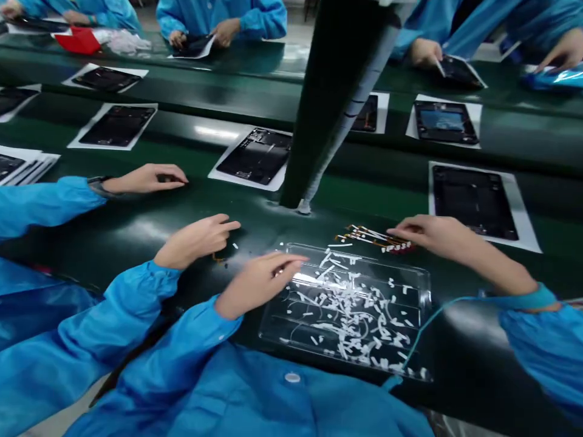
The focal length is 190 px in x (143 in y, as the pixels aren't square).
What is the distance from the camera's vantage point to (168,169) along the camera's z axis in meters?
0.386

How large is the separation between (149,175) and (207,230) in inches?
9.00

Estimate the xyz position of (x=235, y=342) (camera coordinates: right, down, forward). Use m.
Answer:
(-0.099, 0.287, 0.317)

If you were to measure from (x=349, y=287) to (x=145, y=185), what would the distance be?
1.630 feet

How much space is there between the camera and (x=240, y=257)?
381mm

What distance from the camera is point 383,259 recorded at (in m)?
0.417

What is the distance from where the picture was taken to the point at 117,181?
0.338m

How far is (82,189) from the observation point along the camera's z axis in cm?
31.6

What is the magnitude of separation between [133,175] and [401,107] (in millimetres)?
849

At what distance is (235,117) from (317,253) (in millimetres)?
613

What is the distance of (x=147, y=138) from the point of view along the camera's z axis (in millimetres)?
528

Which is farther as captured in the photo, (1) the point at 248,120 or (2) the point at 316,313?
(1) the point at 248,120

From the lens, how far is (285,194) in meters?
0.379

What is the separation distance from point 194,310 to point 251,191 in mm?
335

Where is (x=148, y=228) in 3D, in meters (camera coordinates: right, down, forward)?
(-0.340, 0.033, 0.400)

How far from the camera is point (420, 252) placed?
44.0 centimetres

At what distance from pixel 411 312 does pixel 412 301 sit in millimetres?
24

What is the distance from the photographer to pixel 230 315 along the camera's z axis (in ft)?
0.816

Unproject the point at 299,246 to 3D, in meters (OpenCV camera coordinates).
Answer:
(0.014, 0.079, 0.404)
